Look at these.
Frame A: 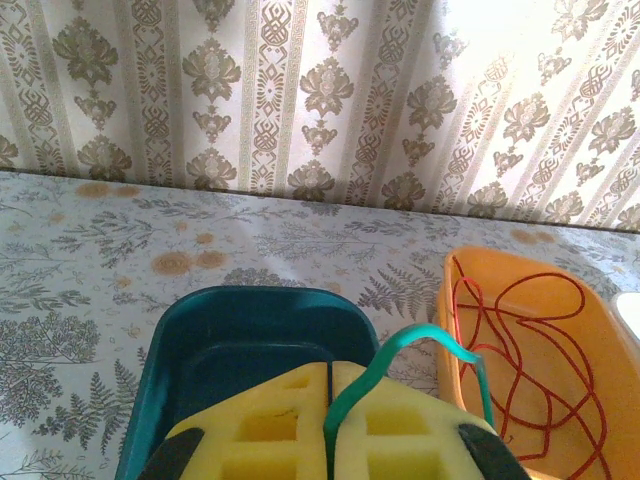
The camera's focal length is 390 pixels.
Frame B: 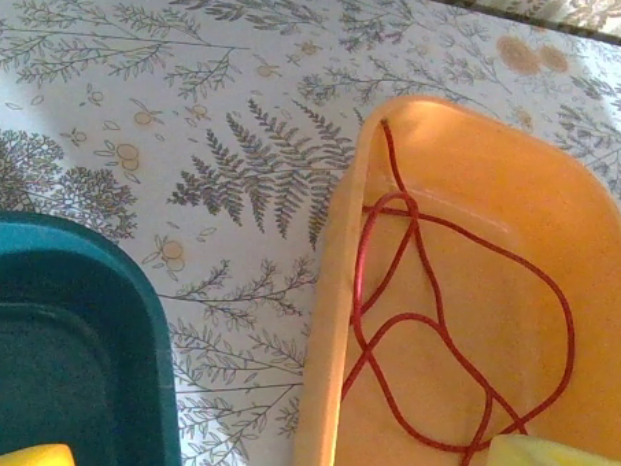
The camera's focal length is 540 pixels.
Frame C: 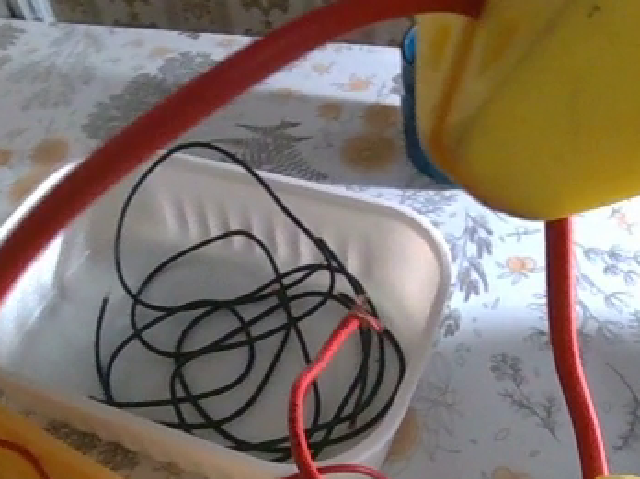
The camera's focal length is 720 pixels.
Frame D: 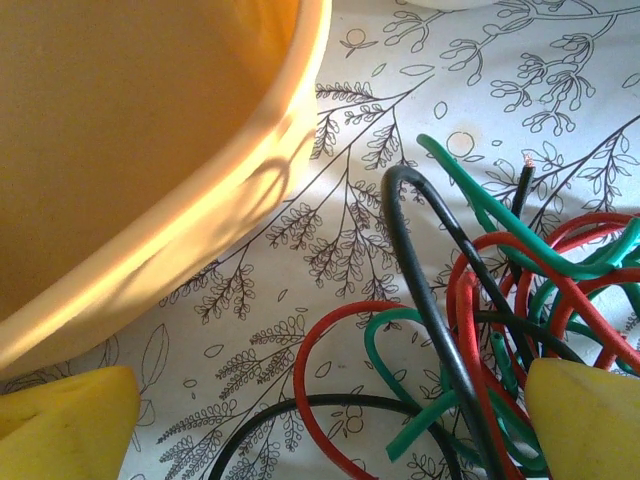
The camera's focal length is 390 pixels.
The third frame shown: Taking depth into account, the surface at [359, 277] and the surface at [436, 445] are 0.106 m apart.
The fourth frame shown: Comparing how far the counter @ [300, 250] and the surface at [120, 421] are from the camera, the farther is the counter @ [300, 250].
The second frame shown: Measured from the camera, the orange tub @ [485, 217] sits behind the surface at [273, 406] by 0.096 m.
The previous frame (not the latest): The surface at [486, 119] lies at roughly 0.072 m from the camera.
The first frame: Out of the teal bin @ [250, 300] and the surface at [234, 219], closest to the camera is the teal bin @ [250, 300].
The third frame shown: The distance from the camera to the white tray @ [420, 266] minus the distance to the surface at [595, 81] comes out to 0.309 m.
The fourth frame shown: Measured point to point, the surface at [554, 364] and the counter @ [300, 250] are 0.078 m apart.
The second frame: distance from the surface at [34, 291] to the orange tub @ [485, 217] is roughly 0.262 m
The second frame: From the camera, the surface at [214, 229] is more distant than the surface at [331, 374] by 0.080 m.
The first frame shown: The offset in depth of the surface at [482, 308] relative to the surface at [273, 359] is 0.086 m.
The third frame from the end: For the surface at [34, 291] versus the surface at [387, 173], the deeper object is the surface at [387, 173].
